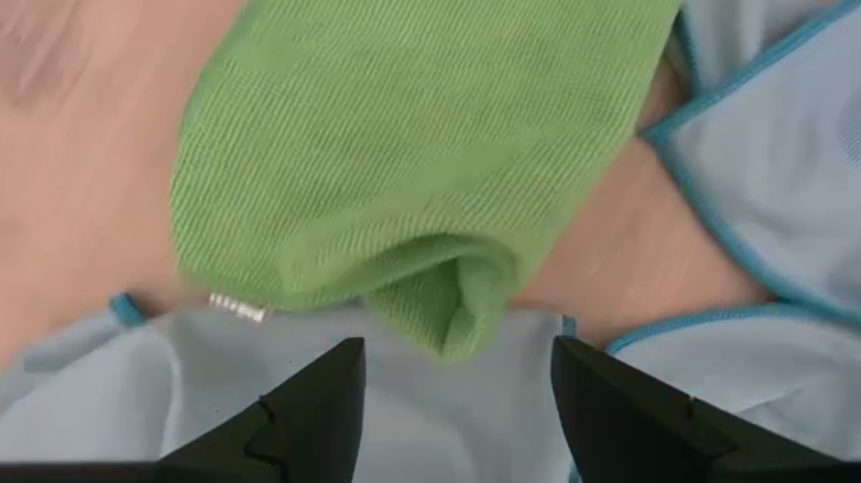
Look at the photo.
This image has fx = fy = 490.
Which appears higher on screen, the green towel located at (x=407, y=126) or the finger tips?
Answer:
The green towel located at (x=407, y=126).
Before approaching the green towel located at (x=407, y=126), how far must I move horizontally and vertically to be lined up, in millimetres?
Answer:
14 millimetres left, 46 millimetres up.
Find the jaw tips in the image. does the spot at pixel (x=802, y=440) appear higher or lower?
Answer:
Lower.
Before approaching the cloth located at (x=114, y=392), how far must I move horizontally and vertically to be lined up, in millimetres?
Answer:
106 millimetres left, 32 millimetres down.
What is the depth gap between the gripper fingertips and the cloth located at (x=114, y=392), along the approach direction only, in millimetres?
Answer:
36 millimetres.
